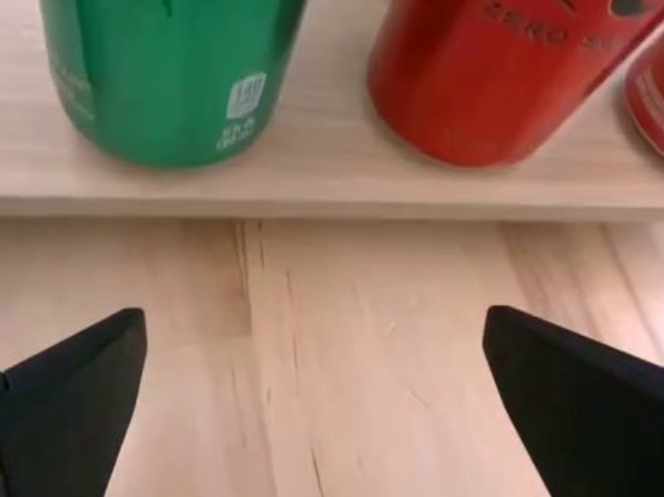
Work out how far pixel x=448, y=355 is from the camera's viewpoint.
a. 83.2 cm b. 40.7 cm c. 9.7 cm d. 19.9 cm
d
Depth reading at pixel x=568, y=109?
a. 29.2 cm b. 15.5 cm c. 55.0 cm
b
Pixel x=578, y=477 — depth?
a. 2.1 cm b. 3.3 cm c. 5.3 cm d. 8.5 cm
d
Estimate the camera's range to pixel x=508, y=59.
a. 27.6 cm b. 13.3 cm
b
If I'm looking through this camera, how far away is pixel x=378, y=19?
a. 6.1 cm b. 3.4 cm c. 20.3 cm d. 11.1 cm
c
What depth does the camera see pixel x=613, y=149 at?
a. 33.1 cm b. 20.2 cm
b
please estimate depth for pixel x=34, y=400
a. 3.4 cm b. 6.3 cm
b
